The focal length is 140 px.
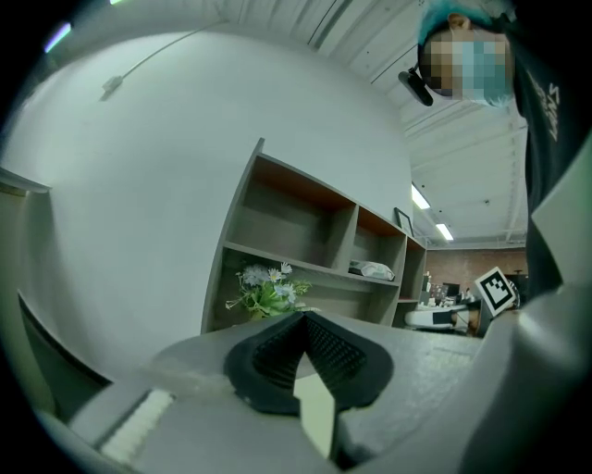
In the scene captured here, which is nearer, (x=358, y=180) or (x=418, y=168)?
(x=358, y=180)

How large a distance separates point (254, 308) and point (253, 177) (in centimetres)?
35.4

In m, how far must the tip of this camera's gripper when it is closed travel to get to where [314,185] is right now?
0.320

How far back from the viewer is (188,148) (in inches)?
12.89

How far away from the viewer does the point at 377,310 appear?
0.521 m

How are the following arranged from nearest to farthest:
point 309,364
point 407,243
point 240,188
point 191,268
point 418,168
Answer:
1. point 240,188
2. point 191,268
3. point 309,364
4. point 407,243
5. point 418,168

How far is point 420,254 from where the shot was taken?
0.620 meters

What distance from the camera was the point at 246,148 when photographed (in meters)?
0.404

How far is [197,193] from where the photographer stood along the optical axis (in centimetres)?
34.1

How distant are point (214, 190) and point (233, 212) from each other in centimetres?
17.6

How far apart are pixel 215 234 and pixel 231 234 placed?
62 millimetres

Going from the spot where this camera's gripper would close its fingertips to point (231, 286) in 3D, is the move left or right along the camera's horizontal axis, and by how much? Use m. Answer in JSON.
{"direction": "left", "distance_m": 0.201}

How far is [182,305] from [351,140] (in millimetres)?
964

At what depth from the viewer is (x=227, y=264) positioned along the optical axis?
13.93 inches

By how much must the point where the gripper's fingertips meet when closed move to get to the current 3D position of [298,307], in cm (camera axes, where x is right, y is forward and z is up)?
(-1.4, 22.1, -11.6)

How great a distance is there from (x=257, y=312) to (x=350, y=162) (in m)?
0.691

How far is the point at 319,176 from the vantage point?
509mm

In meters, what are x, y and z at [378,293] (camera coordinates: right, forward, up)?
(0.343, 0.548, -0.231)

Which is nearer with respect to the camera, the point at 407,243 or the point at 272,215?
the point at 272,215

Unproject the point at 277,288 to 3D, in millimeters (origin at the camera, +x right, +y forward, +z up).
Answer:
(-48, 281, -100)

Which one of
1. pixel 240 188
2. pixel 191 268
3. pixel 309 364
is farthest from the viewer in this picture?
pixel 309 364

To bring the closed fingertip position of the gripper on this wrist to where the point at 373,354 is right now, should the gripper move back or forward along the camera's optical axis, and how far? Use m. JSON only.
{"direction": "back", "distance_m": 0.061}

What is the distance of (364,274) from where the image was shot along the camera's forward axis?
0.428m

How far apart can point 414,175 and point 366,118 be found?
1.965m

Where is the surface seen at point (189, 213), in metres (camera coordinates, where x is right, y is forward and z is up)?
(-0.317, 0.331, 0.077)

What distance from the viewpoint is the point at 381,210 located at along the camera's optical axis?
647 mm
